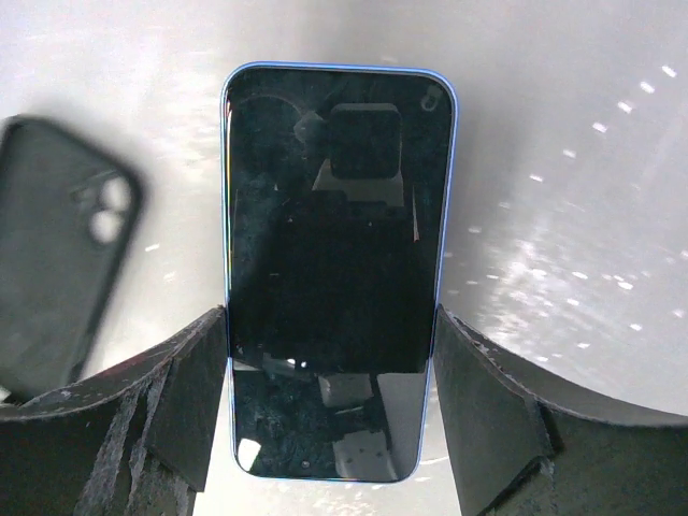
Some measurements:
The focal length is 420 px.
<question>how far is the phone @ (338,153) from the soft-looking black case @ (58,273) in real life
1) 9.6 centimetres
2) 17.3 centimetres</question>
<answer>2</answer>
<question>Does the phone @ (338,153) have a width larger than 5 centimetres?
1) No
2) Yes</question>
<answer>2</answer>
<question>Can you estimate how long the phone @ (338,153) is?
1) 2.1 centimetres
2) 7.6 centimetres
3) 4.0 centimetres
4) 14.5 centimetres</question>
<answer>4</answer>
